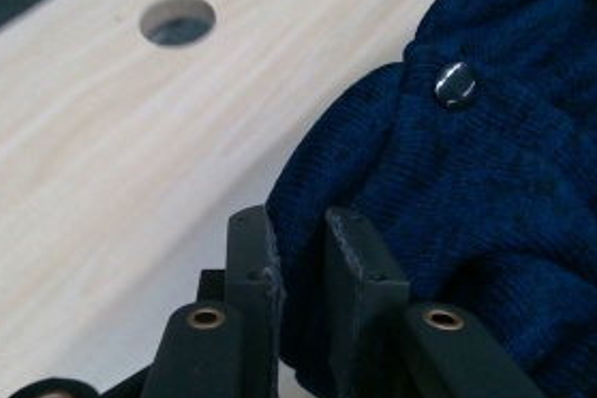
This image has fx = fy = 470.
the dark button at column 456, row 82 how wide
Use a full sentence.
To fit around the dark button at column 456, row 82, the fingers should spread 0.011 m.
